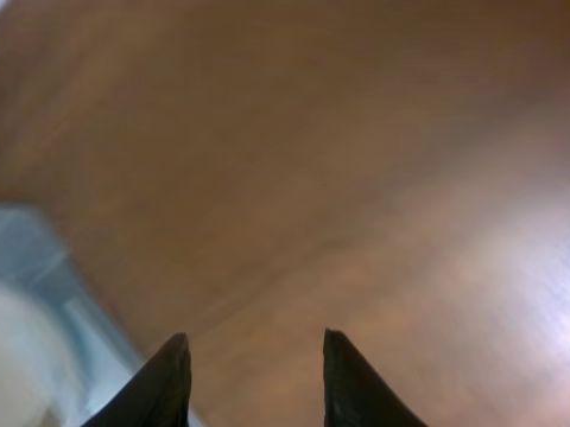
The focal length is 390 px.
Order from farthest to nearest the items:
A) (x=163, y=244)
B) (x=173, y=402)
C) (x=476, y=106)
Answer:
(x=163, y=244) → (x=476, y=106) → (x=173, y=402)

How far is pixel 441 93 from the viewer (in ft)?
1.16

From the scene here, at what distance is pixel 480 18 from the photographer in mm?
345

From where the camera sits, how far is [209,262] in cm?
38.2

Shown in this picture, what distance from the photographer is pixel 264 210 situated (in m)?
0.37

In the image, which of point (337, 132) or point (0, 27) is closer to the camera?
point (337, 132)

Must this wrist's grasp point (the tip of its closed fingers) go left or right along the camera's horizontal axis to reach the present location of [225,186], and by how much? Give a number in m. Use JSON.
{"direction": "left", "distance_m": 0.050}

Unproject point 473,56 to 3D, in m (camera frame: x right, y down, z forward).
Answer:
(0.162, -0.136, 0.348)

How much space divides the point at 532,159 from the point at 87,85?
16.81 inches

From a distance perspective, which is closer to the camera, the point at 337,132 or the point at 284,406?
the point at 337,132

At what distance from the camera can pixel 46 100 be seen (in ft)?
1.27

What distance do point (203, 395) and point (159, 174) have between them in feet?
0.76

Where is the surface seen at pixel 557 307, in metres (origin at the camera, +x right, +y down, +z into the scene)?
(0.235, 0.082, 0.356)

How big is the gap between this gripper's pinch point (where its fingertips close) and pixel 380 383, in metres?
0.04

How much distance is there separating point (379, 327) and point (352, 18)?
286 mm

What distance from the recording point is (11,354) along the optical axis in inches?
15.60

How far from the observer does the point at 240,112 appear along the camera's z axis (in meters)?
0.37

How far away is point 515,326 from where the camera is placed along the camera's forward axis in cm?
36.1

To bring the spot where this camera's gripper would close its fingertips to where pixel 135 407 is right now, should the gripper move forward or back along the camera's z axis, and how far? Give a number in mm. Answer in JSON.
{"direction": "back", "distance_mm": 35}

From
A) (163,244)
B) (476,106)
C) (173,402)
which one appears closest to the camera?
(173,402)

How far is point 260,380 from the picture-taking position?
386 mm

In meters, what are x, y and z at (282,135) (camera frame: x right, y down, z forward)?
(-0.004, -0.074, 0.367)

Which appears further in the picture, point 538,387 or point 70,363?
point 70,363

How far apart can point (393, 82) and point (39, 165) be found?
371 mm

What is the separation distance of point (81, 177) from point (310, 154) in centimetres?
24.1

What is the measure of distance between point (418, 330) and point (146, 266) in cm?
27.2

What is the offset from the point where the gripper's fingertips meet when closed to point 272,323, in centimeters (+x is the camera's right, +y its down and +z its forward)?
(-0.3, 7.4, 28.6)
